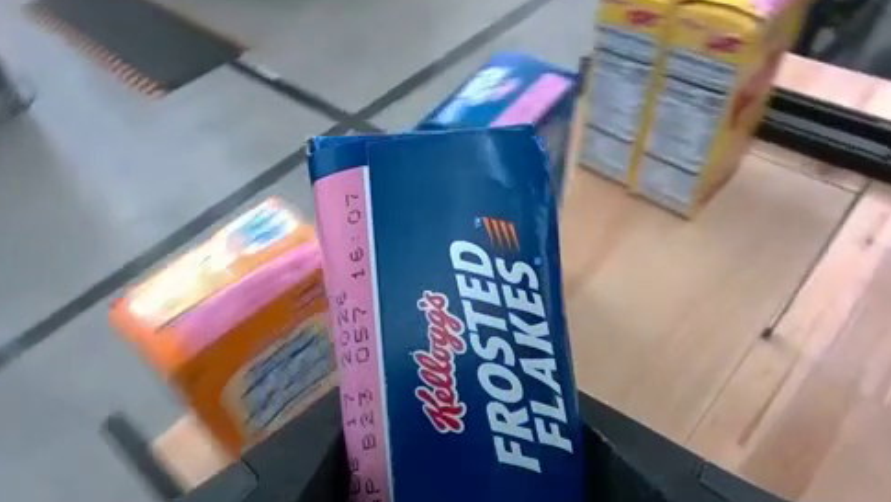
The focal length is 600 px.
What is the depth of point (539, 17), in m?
2.601
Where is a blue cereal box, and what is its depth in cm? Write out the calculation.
Position in the image: (436, 212)
Edges: (341, 377), (567, 353)
Size in pixels = sqrt((567 - 341)^2 + (377 - 353)^2) = 227 px
Real size: about 3.2 cm
Depth = focal length * real size / size in pixels = 600 * 3.2 / 227 = 8.5 cm
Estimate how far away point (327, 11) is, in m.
2.798
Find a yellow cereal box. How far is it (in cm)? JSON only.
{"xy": [616, 105], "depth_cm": 35.2}
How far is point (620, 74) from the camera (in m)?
0.338
